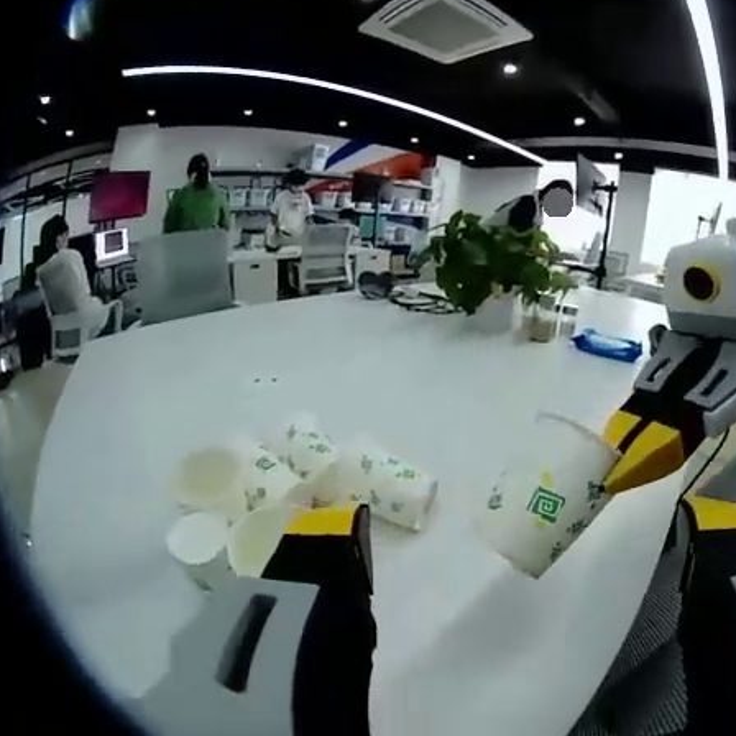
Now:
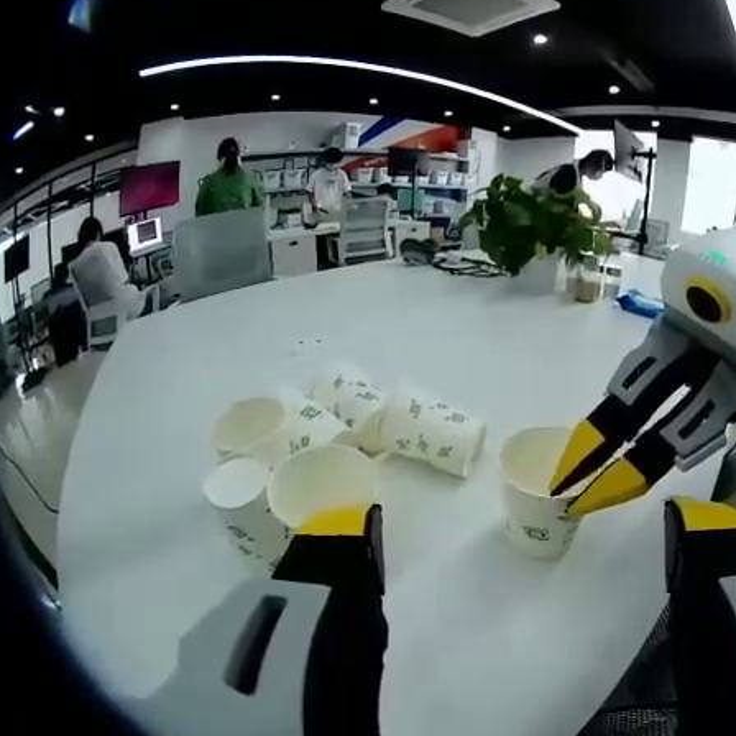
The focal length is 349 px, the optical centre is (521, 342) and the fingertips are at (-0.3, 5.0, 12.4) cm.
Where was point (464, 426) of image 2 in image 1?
[415, 482]
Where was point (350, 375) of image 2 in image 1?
[303, 425]
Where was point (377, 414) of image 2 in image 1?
[329, 467]
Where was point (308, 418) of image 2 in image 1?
[262, 469]
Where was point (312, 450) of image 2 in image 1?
[267, 510]
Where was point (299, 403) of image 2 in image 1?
[254, 454]
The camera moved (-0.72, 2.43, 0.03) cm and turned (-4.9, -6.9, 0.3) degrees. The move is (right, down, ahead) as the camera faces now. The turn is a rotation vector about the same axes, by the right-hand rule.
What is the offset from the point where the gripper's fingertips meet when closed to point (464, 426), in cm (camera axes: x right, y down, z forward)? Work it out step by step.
Match in image 1: (415, 482)
Lens distortion: too large to triangulate
Depth ≈ 28.4 cm
Right of the camera ≈ -4.8 cm
Down from the camera ≈ 7.0 cm
Offset = (right, down, depth) − fingertips = (-4.8, 7.0, 28.4) − (-0.3, 5.0, 12.4) = (-4.5, 2.0, 16.0) cm
Between the fingers? no
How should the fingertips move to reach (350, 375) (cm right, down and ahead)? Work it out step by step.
Match in image 1: (303, 425)
Lens distortion: too large to triangulate
Depth ≈ 31.7 cm
Right of the camera ≈ -17.0 cm
Down from the camera ≈ 3.3 cm
Offset = (right, down, depth) − fingertips = (-17.0, 3.3, 31.7) − (-0.3, 5.0, 12.4) = (-16.7, -1.7, 19.3) cm
Between the fingers? no
